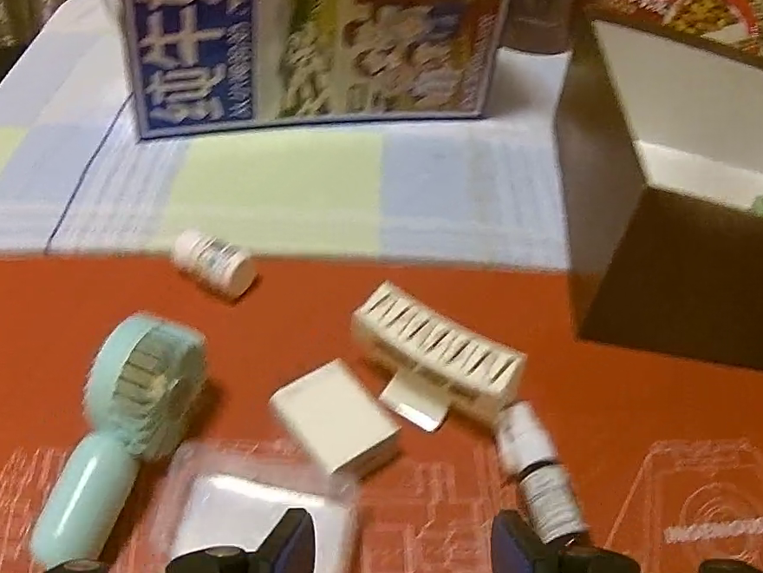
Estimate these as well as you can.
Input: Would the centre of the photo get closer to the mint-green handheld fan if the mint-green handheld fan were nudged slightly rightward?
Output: yes
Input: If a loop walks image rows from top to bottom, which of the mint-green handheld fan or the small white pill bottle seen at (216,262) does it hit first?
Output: the small white pill bottle
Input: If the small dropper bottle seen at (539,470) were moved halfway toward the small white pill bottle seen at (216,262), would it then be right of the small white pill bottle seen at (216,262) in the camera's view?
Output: yes
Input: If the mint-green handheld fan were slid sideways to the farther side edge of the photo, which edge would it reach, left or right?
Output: right
